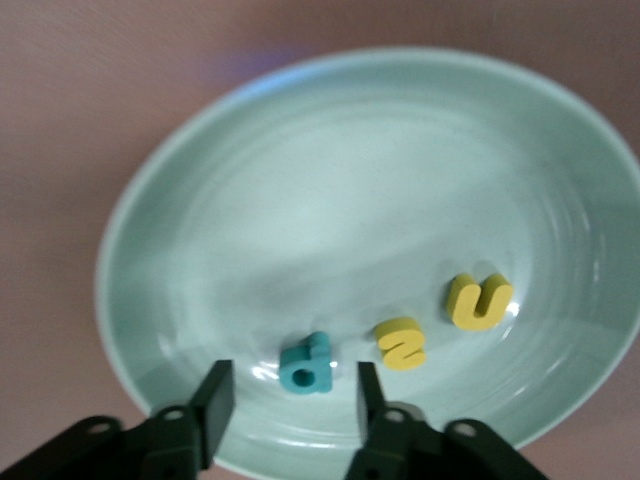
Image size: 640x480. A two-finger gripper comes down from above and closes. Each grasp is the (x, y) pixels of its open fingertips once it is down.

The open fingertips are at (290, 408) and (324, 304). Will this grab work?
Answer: No

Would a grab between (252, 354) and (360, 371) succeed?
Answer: Yes

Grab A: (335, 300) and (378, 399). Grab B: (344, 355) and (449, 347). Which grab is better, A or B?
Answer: B

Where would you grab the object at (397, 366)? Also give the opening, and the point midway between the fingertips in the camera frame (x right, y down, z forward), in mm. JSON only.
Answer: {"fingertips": [[383, 290], [416, 385]], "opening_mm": 60, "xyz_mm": [35, 44, 171]}

